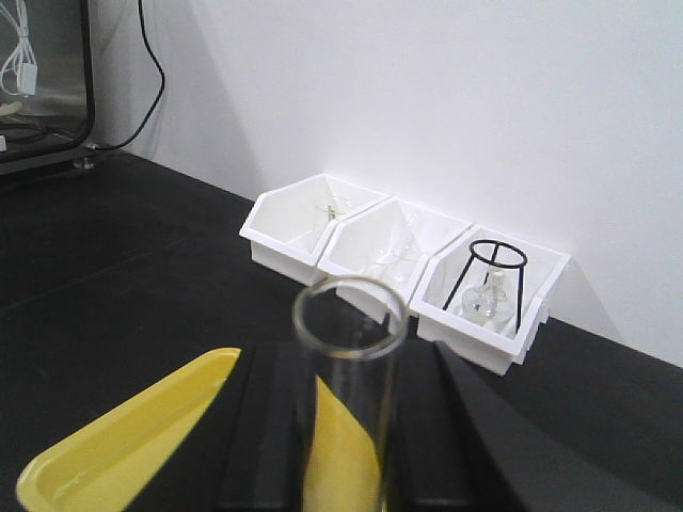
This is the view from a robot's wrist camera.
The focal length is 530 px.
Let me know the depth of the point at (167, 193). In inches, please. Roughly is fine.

45 inches.

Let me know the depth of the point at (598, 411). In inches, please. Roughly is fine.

27 inches.

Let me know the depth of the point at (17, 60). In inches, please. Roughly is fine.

41 inches.

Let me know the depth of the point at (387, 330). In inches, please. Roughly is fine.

4 inches.

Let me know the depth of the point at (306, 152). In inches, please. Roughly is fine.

41 inches.

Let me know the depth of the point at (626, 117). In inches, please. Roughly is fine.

29 inches.

